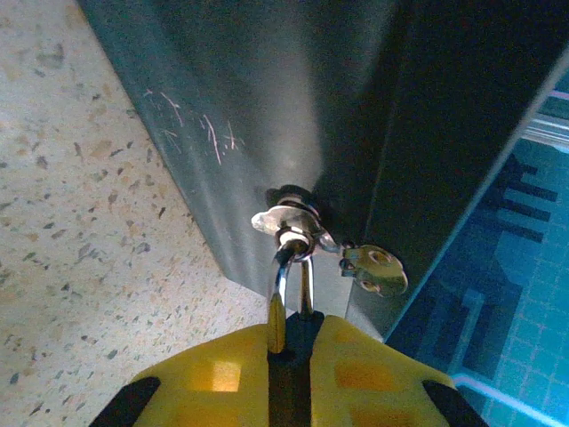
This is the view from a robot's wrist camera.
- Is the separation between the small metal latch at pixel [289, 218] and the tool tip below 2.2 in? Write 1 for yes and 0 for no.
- 1
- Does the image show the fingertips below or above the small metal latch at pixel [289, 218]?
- below
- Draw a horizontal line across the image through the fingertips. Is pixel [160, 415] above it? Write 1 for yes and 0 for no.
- 0
